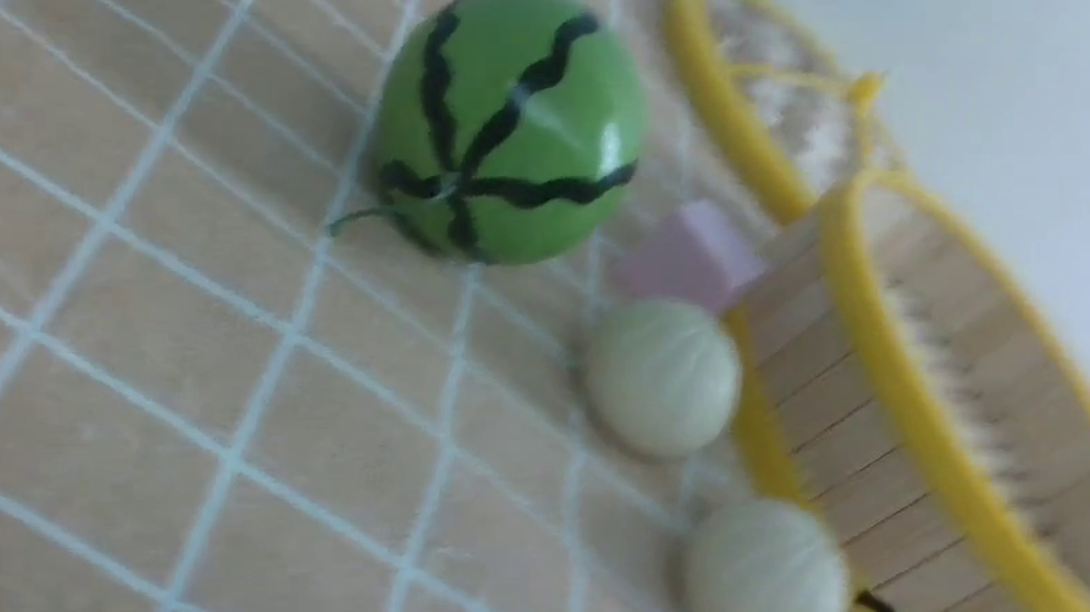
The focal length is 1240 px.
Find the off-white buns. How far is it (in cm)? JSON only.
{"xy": [664, 376], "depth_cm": 35.9}
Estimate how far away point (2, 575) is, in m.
0.20
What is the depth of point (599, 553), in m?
0.33
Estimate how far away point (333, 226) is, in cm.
32.1
